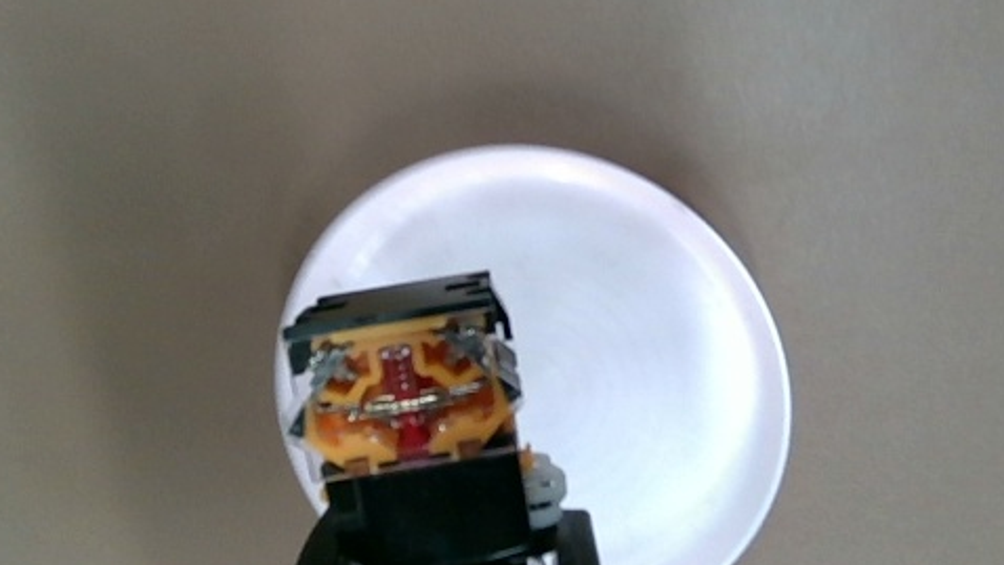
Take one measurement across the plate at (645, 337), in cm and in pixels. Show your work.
Real size ≈ 17.3 cm
Edge pixels: (383, 183), (774, 497)
Apparent size = sqrt((774 - 383)^2 + (497 - 183)^2) = 501 px
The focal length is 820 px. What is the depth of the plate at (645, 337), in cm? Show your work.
Distance = focal length * real size / apparent size = 820 * 17.3 / 501 = 28.3 cm
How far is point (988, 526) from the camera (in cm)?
28.4
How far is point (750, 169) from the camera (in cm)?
27.5
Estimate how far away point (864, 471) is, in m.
0.288
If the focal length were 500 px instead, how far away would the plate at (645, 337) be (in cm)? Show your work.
Distance = focal length * real size / apparent size = 500 * 17.3 / 501 = 17.3 cm
